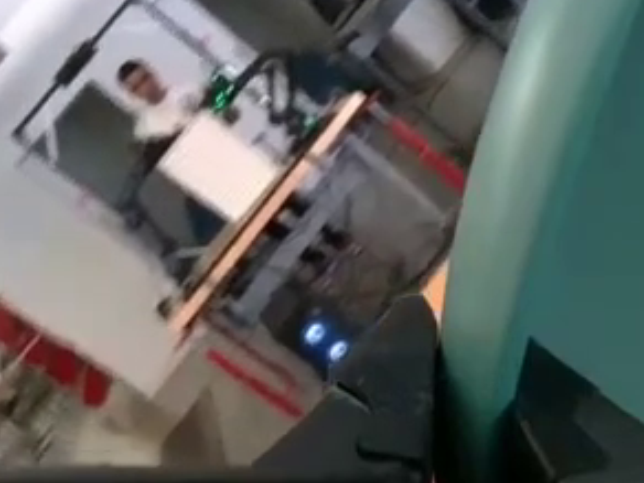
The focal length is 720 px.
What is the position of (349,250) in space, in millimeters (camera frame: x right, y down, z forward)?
(139, 41, 3489)

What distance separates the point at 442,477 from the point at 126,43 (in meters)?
3.632

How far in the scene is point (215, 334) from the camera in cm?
309.8

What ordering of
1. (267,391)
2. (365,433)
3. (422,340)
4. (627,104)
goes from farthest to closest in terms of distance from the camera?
(267,391) → (627,104) → (422,340) → (365,433)

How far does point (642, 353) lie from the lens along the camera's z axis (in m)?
0.138

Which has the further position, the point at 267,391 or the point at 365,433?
the point at 267,391

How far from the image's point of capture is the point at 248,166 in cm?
319.0

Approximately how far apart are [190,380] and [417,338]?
520.7 cm

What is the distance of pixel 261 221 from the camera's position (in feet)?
9.854

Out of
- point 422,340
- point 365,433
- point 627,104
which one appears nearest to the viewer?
point 365,433

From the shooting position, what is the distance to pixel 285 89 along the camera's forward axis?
11.109 ft

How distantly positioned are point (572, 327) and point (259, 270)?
3.128m

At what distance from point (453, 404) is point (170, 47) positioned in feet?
11.823

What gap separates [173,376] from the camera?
5.125 m

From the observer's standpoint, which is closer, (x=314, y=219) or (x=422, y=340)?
(x=422, y=340)

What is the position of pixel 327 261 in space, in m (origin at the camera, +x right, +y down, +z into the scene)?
(0.032, 0.095, 3.480)

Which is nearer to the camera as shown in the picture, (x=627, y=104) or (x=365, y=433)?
(x=365, y=433)

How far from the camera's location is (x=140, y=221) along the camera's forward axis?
11.071 feet

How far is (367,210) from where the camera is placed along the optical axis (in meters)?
3.442

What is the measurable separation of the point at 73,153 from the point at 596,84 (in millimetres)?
3650

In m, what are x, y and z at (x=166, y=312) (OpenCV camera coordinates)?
(-0.671, 0.305, 3.162)

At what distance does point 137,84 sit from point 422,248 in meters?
1.566

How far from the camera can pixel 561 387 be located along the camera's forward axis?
7.5 centimetres
